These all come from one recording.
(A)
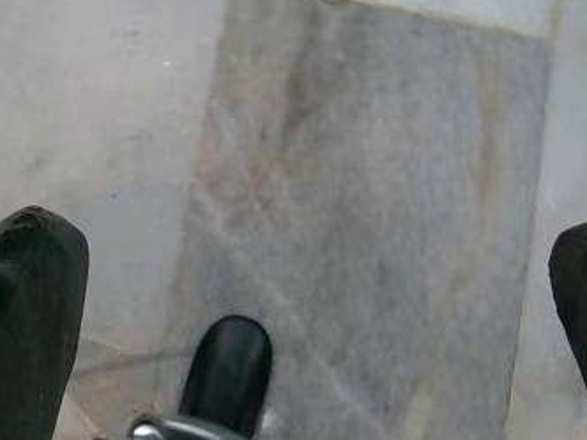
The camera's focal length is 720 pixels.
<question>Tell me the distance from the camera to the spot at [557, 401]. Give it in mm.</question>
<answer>676 mm</answer>
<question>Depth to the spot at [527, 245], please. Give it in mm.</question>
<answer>686 mm</answer>
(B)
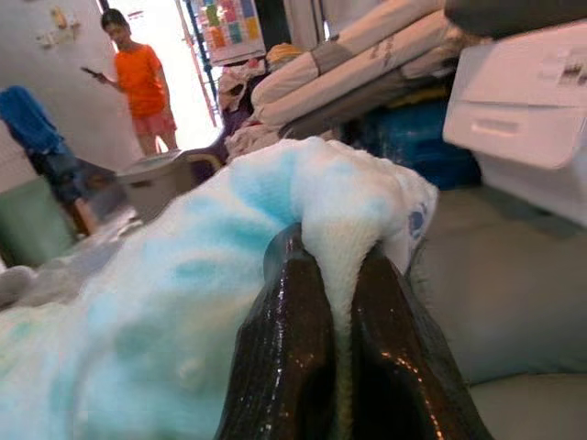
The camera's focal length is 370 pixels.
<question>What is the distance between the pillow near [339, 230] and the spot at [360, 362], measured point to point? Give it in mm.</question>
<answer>24 mm</answer>
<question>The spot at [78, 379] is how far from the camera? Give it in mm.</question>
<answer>98 mm</answer>
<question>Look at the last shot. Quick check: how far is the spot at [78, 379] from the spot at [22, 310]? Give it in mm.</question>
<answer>102 mm</answer>
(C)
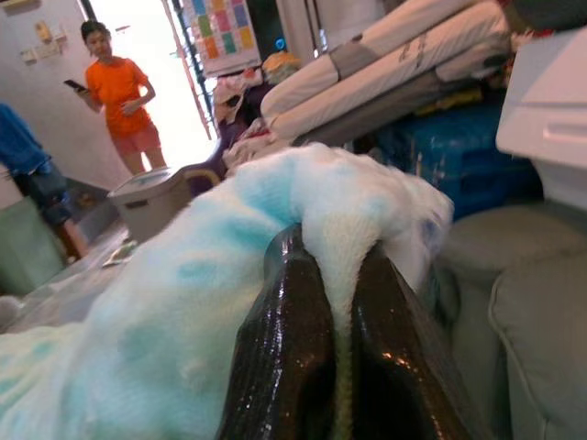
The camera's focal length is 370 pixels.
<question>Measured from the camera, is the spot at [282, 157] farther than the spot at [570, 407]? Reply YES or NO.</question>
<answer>NO</answer>
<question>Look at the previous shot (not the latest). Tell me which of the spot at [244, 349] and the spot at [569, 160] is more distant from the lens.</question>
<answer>The spot at [569, 160]</answer>
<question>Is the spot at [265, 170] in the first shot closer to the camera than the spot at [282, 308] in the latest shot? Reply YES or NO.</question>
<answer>NO</answer>
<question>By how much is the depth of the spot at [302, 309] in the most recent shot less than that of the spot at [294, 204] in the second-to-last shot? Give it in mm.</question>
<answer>42 mm</answer>
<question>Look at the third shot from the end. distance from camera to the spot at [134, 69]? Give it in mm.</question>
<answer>695 mm</answer>
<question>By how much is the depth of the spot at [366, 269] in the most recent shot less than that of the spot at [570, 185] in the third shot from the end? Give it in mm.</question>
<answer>623 mm</answer>
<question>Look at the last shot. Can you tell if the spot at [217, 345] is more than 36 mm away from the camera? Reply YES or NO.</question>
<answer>YES</answer>
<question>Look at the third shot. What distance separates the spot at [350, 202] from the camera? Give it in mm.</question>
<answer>80 mm</answer>
